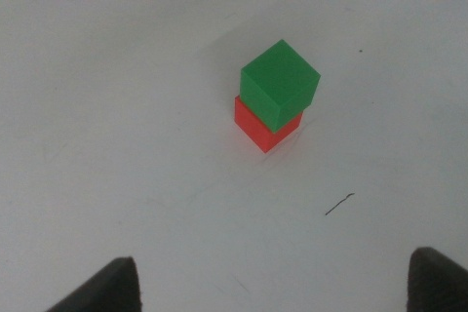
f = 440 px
<question>Give your best guess for how wide the green cube is.</question>
<answer>62 mm</answer>
